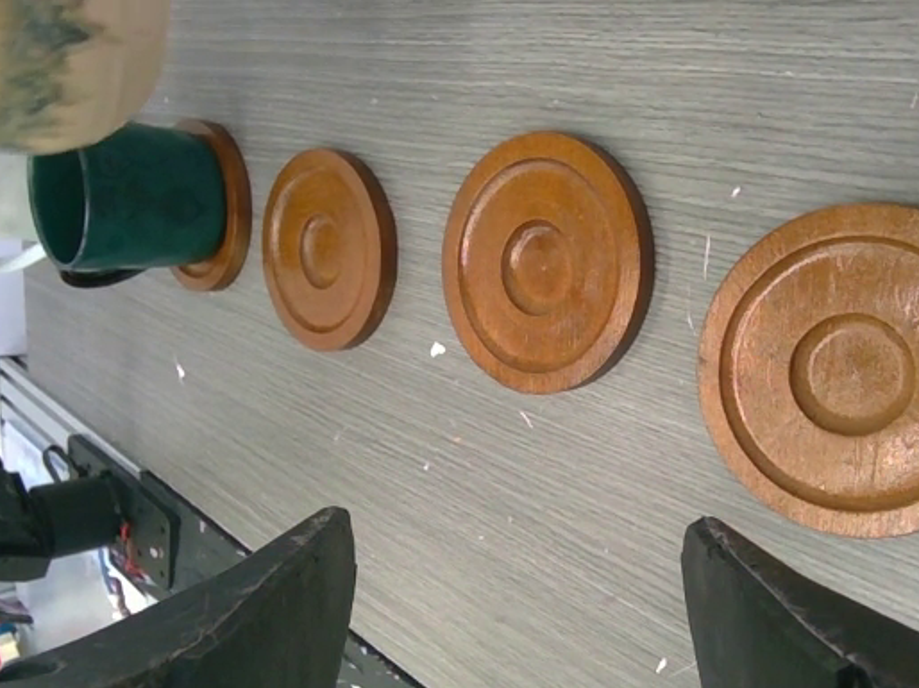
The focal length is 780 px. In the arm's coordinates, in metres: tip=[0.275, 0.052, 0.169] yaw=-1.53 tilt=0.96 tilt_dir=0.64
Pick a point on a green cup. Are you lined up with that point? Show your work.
Green cup: at (127, 193)
Where the gripper would land if lowered straight down: (801, 441)
Gap right in the picture ≈ -0.373 m
Gap up in the picture ≈ 0.118 m
Picture right, in the arm's axes = (cos(yaw), sin(yaw)) = (cos(-1.53), sin(-1.53)) = (0.041, -0.999)
Picture up, in the arm's axes = (-sin(yaw), cos(yaw)) = (0.999, 0.041)
Move = gap right × picture right + gap up × picture up = -0.373 × (0.041, -0.999) + 0.118 × (0.999, 0.041) = (0.103, 0.377) m
Target = tip + move = (0.275, 0.052) + (0.103, 0.377) = (0.378, 0.429) m
Distance to move = √(0.103² + 0.377²) = 0.391 m
Lined up (within 0.02 m)? 0.391 ≥ 0.02, so no
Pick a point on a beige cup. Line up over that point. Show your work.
Beige cup: at (18, 74)
Where the gripper would land if lowered straight down: (801, 441)
Gap right in the picture ≈ -0.183 m
Gap up in the picture ≈ 0.118 m
Picture right, in the arm's axes = (cos(yaw), sin(yaw)) = (cos(-1.53), sin(-1.53)) = (0.041, -0.999)
Picture up, in the arm's axes = (-sin(yaw), cos(yaw)) = (0.999, 0.041)
Move = gap right × picture right + gap up × picture up = -0.183 × (0.041, -0.999) + 0.118 × (0.999, 0.041) = (0.110, 0.188) m
Target = tip + move = (0.275, 0.052) + (0.110, 0.188) = (0.385, 0.240) m
Distance to move = √(0.110² + 0.188²) = 0.218 m
Lined up already (within 0.02 m)? 0.218 ≥ 0.02, so no
